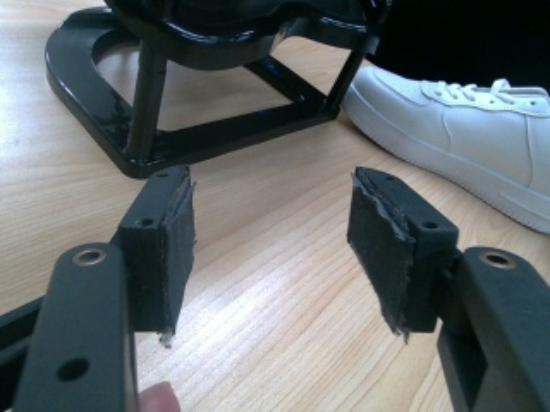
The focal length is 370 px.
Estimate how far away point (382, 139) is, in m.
0.398
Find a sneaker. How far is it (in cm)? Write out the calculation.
Location: (478, 133)
Edge pixels: (455, 182), (508, 85)
Size in the image = sqrt((508 - 455)^2 + (182 - 85)^2) = 111 px
Physical size ≈ 11.1 cm
Distance = focal length * physical size / size in the image = 370 * 11.1 / 111 = 37.0 cm
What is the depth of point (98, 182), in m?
0.240
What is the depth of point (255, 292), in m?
0.218
